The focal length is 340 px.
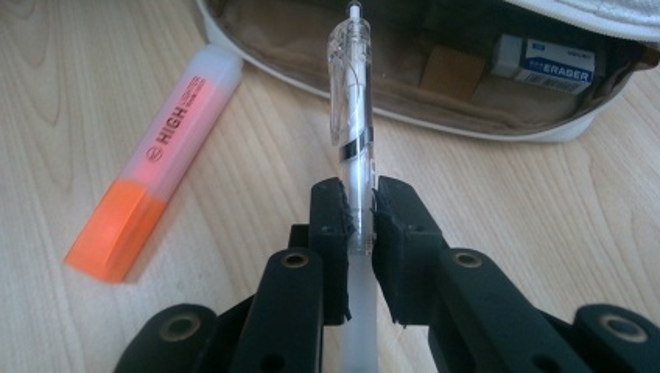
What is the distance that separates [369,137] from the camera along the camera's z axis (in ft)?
0.326

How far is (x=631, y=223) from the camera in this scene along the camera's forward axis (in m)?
0.154

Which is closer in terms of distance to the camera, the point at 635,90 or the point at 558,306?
the point at 558,306

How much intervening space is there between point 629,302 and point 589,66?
0.349 feet

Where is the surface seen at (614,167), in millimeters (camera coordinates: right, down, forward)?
(137, -9, 162)

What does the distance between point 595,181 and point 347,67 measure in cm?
13.7

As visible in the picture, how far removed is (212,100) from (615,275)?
0.198 metres

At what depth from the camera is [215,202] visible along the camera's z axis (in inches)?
6.24

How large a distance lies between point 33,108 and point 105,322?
11.9 cm

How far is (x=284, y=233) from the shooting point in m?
0.154

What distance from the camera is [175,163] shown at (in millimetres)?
152

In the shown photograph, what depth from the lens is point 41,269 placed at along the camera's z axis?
0.149 m

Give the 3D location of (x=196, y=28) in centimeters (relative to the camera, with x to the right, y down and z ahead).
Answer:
(-7.5, -8.9, 19.0)

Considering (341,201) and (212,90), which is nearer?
(341,201)

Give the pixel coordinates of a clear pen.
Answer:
(352, 117)

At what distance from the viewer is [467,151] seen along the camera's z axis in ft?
0.542

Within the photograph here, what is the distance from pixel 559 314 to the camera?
14.2cm

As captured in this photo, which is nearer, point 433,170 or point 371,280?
point 371,280

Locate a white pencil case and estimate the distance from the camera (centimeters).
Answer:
[545,123], 15.7 centimeters
